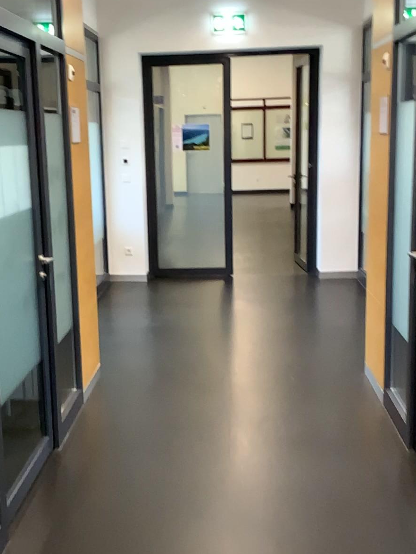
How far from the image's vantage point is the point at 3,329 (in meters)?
3.41

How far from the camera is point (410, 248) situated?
3.71 meters

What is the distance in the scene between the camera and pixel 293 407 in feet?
14.6

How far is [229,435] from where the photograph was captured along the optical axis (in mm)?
4071

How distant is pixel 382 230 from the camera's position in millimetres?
4362

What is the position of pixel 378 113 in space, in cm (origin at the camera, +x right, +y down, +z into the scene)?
(99, -94, 439)

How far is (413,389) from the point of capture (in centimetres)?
379

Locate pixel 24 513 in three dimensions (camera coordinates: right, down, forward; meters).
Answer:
(-0.80, 1.03, 3.27)

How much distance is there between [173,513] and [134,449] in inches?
27.8

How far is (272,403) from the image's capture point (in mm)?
4521

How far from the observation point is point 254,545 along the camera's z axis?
300cm

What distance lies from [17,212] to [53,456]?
1.27 meters

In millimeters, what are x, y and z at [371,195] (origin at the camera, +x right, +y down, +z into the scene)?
(999, -501, 4647)

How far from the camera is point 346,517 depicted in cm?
321
